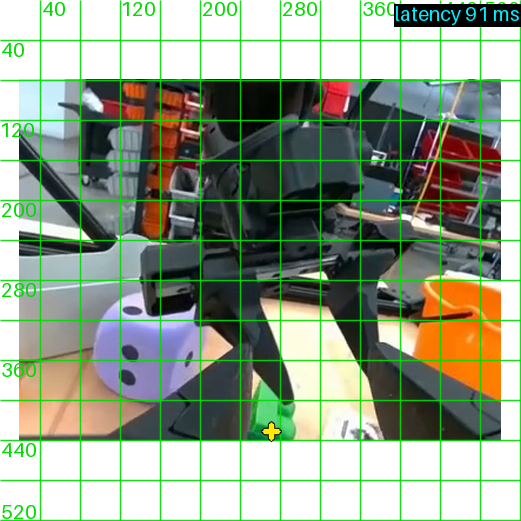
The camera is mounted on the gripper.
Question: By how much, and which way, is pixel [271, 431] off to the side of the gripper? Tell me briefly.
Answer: For pixel [271, 431]: 12 mm to the left.

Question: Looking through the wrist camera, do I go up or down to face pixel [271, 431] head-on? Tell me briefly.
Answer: Down.

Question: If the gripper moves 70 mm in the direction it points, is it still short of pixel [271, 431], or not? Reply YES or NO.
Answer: YES.

